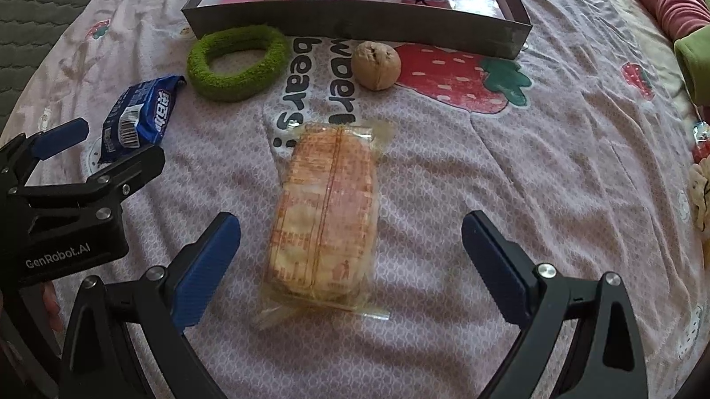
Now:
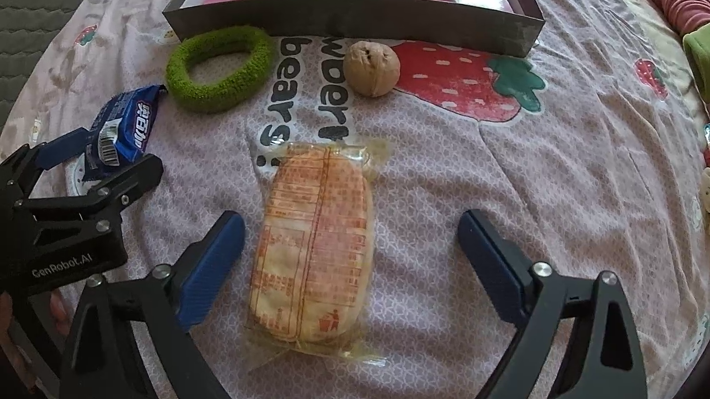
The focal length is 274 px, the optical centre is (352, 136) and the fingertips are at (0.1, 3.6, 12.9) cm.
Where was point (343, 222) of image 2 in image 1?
[353, 186]
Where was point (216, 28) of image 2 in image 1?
[235, 26]
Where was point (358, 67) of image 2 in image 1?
[364, 63]
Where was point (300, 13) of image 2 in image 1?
[310, 16]
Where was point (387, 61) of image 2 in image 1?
[390, 58]
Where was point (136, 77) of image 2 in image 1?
[154, 69]
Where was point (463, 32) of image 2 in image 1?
[458, 36]
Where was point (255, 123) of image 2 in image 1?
[271, 110]
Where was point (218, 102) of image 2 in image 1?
[237, 92]
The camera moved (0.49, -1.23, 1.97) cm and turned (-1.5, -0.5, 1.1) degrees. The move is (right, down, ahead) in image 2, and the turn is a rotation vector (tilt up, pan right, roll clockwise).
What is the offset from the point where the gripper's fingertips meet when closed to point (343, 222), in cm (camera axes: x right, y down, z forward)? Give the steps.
Match in image 1: (353, 186)
Lens distortion: small
Without the rotation = (353, 186) rotated by (1.5, 0.5, -1.1) degrees = (356, 179)
Shift in y = 179 - 222 = -43 px
Pixels from centre = 179 - 136 = 43 px
Depth = (focal length × move down - pixels from centre × move ahead) / shift = (274 × (-1.23) - 43 × 1.97) / (-43) = (-337.02 - 84.71) / (-43) = -421.73 / (-43) = 9.8 cm
Right of the camera = (x - centre x) × depth / focal length = (343 - 352) × 9.8 / 274 = -0.3 cm
Down from the camera = (y - centre y) × depth / focal length = (222 - 136) × 9.8 / 274 = 3.1 cm
Offset = (right, down, depth) - fingertips = (-0.3, 3.1, 9.8) - (0.1, 3.6, 12.9) = (-0.4, -0.5, -3.1) cm
Between the fingers? maybe
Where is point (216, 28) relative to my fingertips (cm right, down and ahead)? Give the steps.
Match in image 1: (235, 26)
Lens distortion: too large to triangulate
Depth by eye ≈ 18.4 cm
Right of the camera ≈ -10.7 cm
Down from the camera ≈ -8.5 cm
Offset = (right, down, depth) - fingertips = (-10.7, -8.5, 18.4) - (0.1, 3.6, 12.9) = (-10.8, -12.1, 5.5) cm
Between the fingers? no
